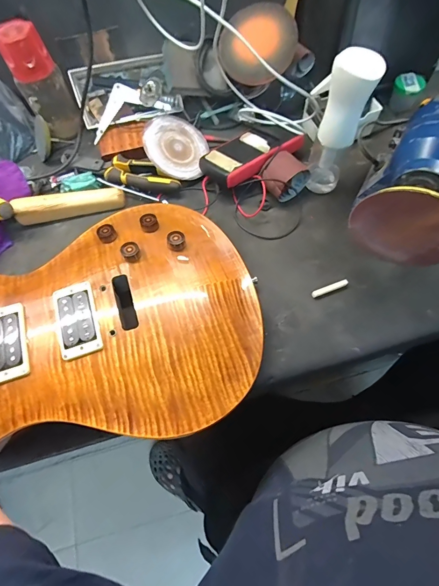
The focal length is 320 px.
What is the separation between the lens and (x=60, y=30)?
502mm

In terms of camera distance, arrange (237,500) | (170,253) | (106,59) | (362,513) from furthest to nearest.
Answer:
(106,59) → (237,500) → (170,253) → (362,513)

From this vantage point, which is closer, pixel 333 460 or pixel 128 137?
pixel 333 460

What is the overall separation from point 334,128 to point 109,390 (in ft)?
1.458

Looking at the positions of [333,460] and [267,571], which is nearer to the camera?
[267,571]

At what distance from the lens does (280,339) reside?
0.436m

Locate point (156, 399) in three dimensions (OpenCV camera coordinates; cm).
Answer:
(-7.2, 12.0, 36.5)

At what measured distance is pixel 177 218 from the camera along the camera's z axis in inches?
18.44

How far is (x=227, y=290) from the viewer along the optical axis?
422mm

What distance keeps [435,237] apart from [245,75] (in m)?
0.399

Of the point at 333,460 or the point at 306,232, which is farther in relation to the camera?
the point at 306,232

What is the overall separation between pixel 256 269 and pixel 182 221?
0.128 metres

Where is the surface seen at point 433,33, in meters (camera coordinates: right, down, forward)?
(0.357, -0.432, 0.539)

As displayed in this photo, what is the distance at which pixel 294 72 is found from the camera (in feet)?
1.865

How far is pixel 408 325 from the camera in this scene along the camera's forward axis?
437mm

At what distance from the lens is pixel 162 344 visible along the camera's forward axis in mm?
384

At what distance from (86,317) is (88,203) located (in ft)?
0.712

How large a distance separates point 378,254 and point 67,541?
1119mm

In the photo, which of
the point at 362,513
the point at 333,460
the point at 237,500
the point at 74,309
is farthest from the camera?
the point at 237,500

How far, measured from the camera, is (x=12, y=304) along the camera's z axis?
1.324 ft

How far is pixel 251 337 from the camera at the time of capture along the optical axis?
0.399 metres

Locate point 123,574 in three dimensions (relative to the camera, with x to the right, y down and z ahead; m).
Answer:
(-0.279, 0.814, 0.937)

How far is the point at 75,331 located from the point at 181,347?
128 millimetres
